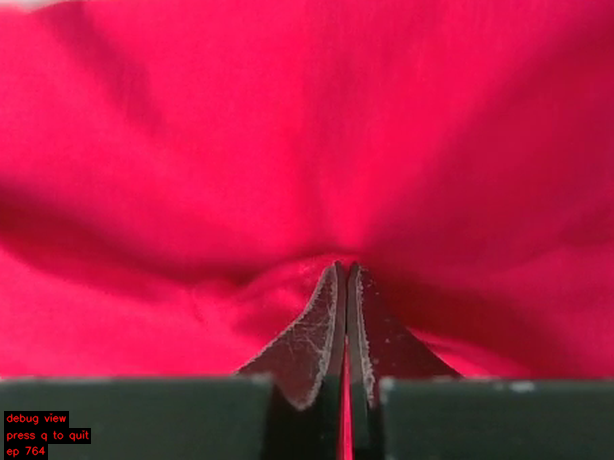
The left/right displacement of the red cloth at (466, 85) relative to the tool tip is 31 millimeters right.
